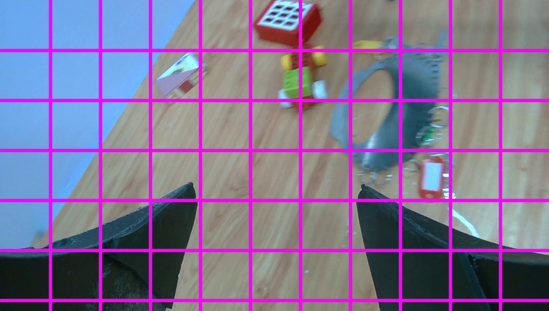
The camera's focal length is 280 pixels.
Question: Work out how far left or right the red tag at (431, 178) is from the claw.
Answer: right by 15.9 cm

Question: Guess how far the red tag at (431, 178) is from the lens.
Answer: 29.0 cm

